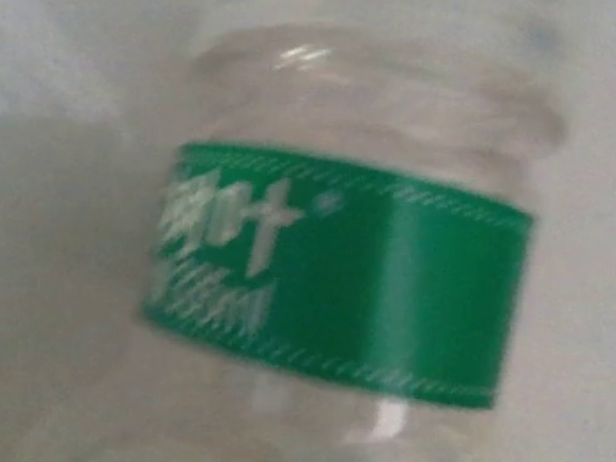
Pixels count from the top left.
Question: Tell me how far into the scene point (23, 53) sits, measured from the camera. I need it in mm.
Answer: 89 millimeters

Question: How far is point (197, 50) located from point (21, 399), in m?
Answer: 0.055 meters

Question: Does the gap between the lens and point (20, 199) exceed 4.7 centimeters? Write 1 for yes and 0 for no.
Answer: 1

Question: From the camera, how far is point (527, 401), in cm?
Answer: 12.4 centimeters

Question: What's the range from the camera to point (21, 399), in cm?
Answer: 9.1 centimeters

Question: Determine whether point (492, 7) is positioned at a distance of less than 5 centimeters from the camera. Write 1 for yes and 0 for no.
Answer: 0

